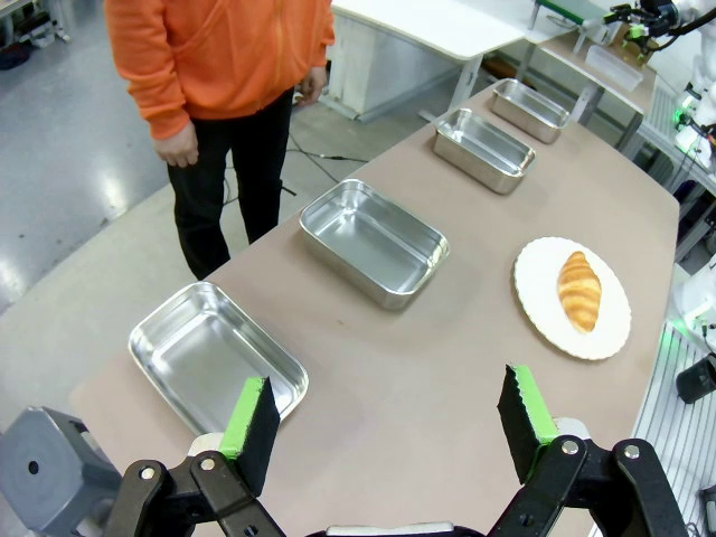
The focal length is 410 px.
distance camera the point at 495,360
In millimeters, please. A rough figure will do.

504mm

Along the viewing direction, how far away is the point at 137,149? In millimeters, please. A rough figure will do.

1835mm

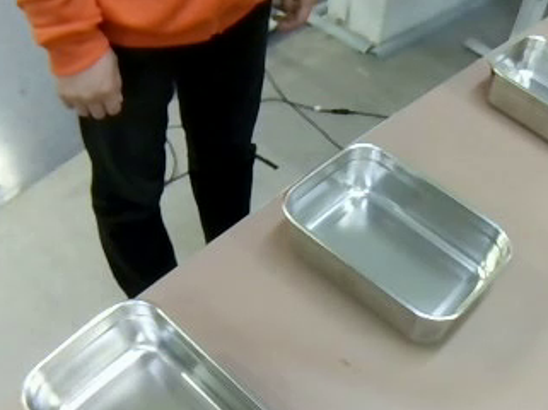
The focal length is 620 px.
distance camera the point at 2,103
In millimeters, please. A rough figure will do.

2052mm

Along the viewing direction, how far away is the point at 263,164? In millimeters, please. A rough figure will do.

1873mm

